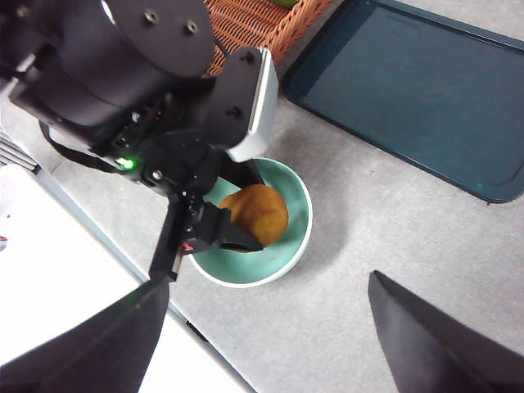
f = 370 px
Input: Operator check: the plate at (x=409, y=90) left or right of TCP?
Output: Right
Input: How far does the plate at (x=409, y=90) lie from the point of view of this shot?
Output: 15.0 in
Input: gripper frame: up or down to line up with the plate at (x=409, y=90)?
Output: Up
